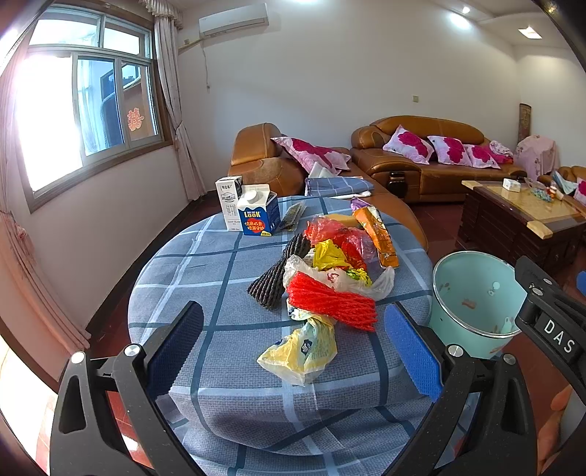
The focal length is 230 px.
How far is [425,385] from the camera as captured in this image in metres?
0.06

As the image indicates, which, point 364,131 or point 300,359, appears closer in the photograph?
point 300,359

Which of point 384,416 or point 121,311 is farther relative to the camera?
point 121,311

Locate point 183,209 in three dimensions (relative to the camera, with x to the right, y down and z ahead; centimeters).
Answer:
(-124.0, -35.0, 232.9)

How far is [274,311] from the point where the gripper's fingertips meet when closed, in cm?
19.5

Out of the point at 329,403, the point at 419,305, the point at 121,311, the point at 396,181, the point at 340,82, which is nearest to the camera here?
the point at 329,403

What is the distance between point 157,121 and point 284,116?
1460 mm

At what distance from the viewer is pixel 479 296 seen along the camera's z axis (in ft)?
1.21

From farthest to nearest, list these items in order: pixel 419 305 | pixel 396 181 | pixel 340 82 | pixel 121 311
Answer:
pixel 340 82, pixel 396 181, pixel 121 311, pixel 419 305

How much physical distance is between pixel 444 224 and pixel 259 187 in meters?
1.73

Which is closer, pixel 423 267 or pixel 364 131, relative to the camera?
pixel 423 267

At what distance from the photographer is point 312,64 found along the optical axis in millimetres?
2044

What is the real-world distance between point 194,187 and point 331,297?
2.62 metres

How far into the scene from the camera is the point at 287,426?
0.19 m

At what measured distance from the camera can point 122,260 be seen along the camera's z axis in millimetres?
1350

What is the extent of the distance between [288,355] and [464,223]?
170.8 cm

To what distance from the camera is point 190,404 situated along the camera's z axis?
0.607ft

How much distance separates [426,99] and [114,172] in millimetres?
3507

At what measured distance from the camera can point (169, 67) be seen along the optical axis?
1642mm

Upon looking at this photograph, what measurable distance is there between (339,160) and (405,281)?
1736 mm

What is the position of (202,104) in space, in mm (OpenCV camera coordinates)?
(-1096, -1646, 2211)

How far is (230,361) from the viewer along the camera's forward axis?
9.26 inches

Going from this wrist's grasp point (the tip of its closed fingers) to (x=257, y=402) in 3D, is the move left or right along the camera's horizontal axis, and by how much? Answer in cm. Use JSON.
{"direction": "left", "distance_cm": 3.6}

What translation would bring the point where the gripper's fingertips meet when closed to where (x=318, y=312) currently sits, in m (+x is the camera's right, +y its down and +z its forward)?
(0.027, 0.044, 0.107)

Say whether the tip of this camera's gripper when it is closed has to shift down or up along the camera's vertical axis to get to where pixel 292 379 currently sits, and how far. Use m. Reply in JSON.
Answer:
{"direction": "down", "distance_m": 0.099}

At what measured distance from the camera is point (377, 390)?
190mm

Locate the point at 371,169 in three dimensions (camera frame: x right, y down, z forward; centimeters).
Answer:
(66.1, -60.7, 178.5)
